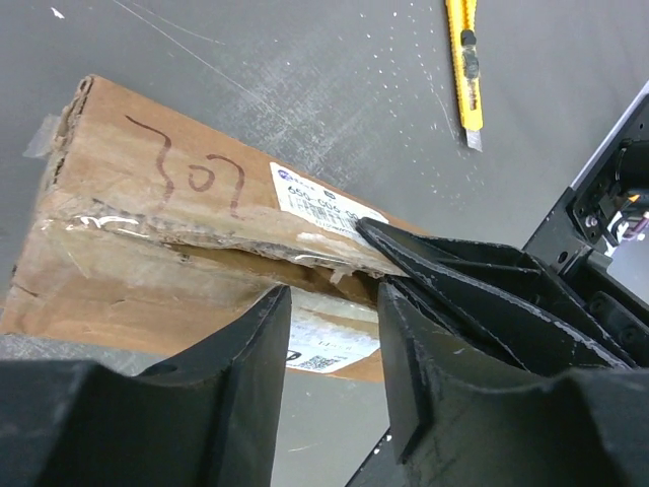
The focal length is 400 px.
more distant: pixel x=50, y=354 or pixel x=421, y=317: Pixel x=50, y=354
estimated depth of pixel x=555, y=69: 404 millimetres
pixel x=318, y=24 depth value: 285 millimetres
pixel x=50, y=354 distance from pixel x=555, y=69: 503 millimetres
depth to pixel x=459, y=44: 333 millimetres
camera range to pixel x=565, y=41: 404 millimetres
